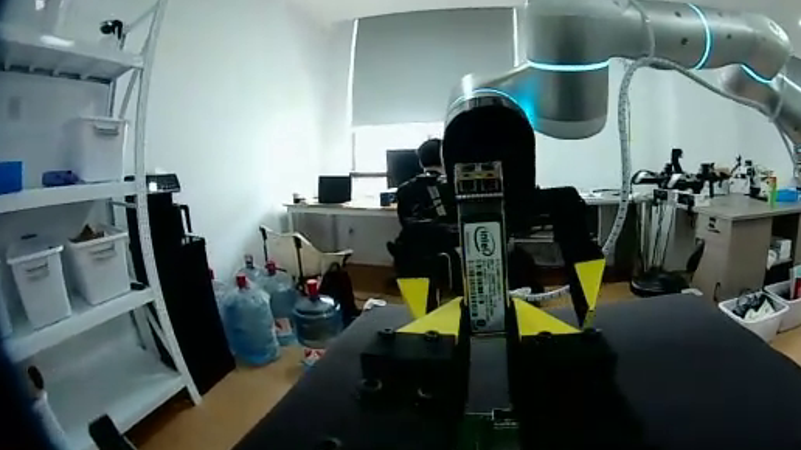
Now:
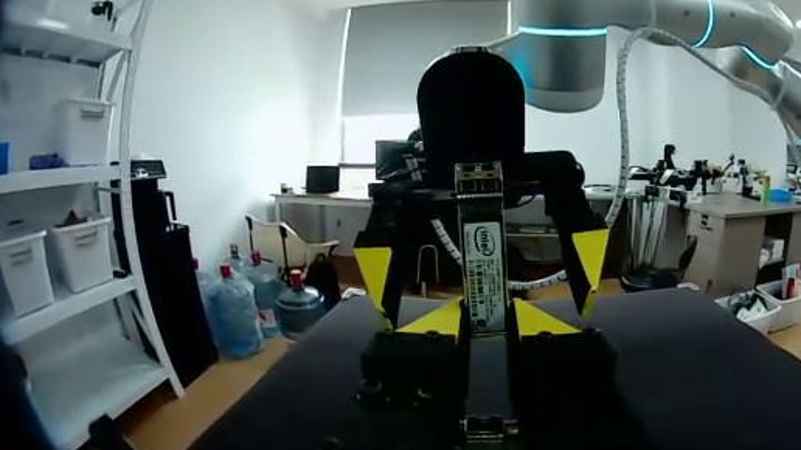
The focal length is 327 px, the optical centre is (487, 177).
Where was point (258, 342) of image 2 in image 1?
[274, 350]
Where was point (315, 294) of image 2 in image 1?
[331, 302]
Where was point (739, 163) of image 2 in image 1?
[746, 164]
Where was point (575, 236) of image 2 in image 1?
[577, 266]
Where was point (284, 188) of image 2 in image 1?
[297, 198]
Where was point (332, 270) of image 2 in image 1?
[347, 279]
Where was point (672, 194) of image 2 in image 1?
[680, 198]
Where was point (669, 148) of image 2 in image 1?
[677, 152]
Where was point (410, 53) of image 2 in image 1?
[419, 63]
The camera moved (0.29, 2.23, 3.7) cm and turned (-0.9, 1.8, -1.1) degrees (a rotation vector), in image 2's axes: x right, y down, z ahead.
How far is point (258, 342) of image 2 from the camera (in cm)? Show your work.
Match in image 1: (274, 350)
Lens distortion: too large to triangulate
Depth: about 124.9 cm
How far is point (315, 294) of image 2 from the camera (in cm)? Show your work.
Match in image 1: (331, 302)
Lens distortion: too large to triangulate
Depth: about 132.6 cm
